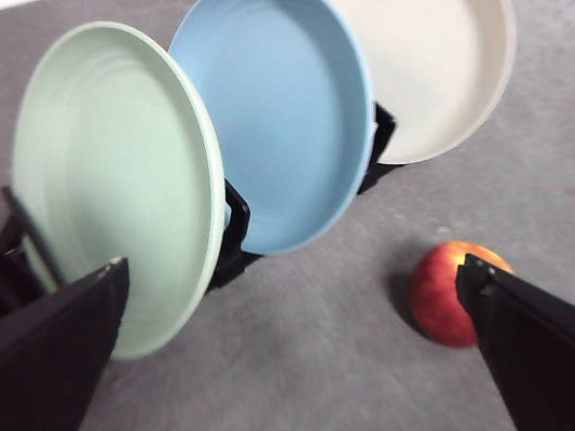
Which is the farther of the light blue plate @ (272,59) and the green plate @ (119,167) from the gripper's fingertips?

The light blue plate

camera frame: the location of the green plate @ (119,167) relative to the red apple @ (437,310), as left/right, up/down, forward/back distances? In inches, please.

Left by 8.2 inches; up by 3.8 inches; back by 1.0 inches

